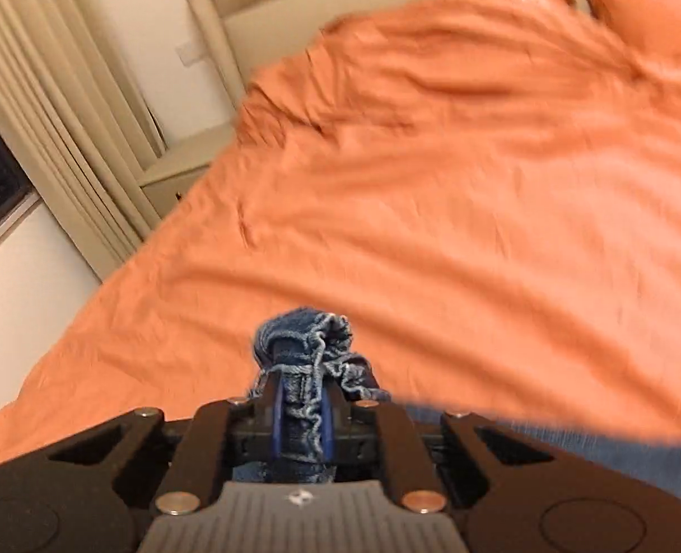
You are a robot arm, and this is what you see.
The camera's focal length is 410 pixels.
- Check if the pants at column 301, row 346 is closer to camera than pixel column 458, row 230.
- yes
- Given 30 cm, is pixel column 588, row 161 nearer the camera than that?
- no
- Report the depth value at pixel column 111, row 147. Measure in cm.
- That's 128.7 cm.
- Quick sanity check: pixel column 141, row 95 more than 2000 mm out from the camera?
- no
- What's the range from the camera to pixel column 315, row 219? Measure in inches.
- Looks like 25.1 in.
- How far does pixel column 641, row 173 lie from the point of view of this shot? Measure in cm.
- Estimated at 45.8 cm.
